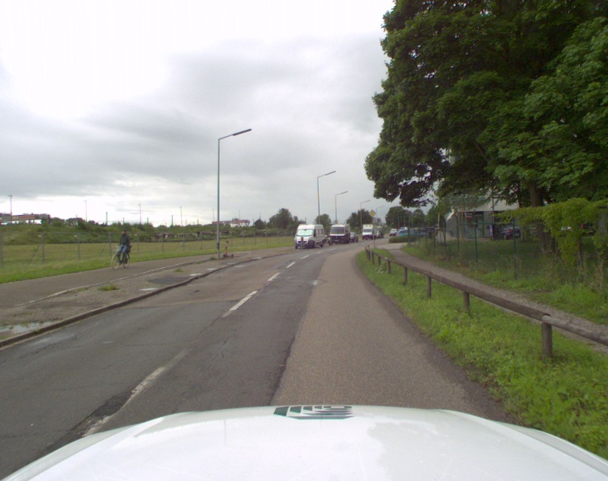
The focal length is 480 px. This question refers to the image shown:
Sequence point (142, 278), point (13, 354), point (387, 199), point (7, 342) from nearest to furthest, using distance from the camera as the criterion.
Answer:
point (13, 354) < point (7, 342) < point (142, 278) < point (387, 199)

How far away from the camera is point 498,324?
6.68 metres

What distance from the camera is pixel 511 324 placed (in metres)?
6.47

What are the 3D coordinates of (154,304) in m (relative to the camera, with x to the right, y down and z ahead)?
(-3.65, 1.53, 11.75)

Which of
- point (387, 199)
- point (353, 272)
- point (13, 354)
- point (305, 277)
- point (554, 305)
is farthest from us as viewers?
point (387, 199)

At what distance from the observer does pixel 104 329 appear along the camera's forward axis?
8570mm

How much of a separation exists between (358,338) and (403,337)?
62 centimetres

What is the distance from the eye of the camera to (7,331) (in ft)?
28.6

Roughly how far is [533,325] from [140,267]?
21.0 m

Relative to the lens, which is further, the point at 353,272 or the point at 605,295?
the point at 353,272

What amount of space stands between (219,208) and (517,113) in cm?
2153

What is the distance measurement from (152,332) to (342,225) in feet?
194

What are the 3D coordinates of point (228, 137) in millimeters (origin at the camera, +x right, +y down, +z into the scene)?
(-5223, -7173, 33263)

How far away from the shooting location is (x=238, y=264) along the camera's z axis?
1049 inches

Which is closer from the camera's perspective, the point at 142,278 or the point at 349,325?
the point at 349,325

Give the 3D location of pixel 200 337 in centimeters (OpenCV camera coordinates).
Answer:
(-152, 140, 708)

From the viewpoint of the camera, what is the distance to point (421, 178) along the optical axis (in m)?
23.8

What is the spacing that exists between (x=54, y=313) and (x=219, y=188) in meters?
22.8

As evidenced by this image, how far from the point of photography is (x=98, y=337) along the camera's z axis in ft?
25.2

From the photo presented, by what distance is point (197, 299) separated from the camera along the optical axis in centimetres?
1207

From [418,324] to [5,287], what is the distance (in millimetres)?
13707

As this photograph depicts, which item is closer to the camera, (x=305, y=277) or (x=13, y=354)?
(x=13, y=354)

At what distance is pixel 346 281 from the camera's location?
571 inches
